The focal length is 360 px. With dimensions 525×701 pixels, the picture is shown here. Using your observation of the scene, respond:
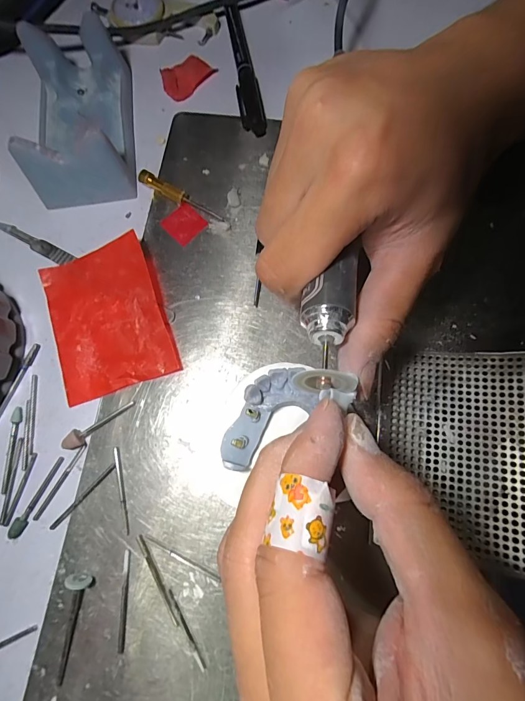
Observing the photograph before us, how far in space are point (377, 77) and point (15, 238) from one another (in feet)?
0.73

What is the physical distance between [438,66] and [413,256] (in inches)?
2.69

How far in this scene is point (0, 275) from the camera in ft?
0.73

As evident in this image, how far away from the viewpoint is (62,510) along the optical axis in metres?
0.18

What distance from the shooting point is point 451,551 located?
9.5 centimetres

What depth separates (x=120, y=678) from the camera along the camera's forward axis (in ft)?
0.55

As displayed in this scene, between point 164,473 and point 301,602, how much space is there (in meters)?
0.12

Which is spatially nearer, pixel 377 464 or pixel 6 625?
pixel 377 464

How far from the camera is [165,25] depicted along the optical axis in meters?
0.26

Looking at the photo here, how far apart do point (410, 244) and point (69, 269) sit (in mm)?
190

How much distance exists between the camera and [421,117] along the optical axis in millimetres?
120

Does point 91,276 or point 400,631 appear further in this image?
point 91,276

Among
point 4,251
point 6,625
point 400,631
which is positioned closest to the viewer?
point 400,631

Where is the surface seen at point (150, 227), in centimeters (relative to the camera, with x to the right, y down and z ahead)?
(-7.1, -7.7, 22.7)

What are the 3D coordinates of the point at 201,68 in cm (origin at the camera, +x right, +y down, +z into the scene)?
(-4.4, -20.3, 25.9)

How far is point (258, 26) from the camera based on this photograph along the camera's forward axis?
0.895 feet

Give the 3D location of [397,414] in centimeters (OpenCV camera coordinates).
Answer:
(6.9, 3.3, 18.4)

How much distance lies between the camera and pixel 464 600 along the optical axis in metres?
0.09

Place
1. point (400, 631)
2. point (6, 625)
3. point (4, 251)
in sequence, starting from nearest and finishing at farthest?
point (400, 631), point (6, 625), point (4, 251)

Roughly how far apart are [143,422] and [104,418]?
21 millimetres

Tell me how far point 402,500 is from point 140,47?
0.34m

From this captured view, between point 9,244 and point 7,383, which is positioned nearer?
point 7,383

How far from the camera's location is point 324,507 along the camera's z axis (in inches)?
3.68
